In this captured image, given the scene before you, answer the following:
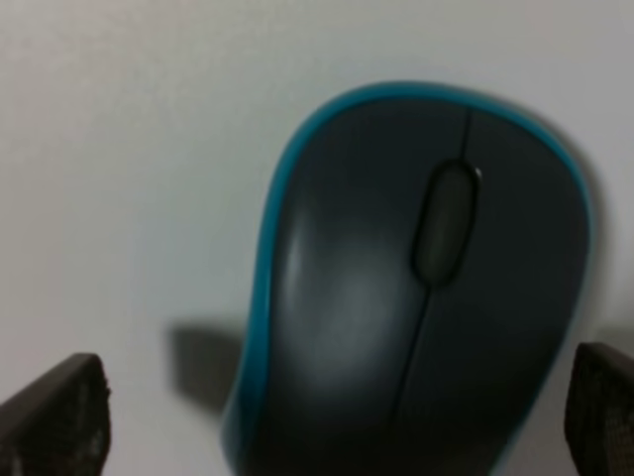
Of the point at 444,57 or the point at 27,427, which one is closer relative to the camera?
the point at 27,427

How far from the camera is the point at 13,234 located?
0.444 ft

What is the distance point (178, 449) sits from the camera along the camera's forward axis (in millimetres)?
154

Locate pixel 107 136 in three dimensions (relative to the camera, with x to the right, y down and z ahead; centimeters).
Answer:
(-4.4, -2.1, 12.6)

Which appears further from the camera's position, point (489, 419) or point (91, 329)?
point (91, 329)

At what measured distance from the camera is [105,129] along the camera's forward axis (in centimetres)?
12.5

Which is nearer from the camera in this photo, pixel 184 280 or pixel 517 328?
pixel 517 328

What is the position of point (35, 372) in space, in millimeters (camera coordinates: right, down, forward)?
(-69, 33, 149)

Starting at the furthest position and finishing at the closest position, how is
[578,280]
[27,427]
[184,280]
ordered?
[184,280]
[578,280]
[27,427]

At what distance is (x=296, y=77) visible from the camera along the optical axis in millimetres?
119

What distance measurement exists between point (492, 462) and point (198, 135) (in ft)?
0.28

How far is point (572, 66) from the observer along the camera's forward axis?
0.12 meters

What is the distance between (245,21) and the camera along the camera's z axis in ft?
0.38

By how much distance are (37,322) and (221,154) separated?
62 millimetres

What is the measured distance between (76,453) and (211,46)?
77mm

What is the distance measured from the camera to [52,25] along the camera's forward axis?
0.389 ft

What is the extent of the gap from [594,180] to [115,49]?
0.324 ft

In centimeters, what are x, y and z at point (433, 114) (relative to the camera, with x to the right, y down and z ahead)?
(2.0, -2.1, 10.4)

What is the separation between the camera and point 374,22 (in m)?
0.11

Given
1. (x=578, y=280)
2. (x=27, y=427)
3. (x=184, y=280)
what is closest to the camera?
(x=27, y=427)

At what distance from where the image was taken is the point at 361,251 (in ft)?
0.34

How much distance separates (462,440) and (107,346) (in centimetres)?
8.4

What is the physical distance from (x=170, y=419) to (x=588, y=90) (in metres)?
0.12
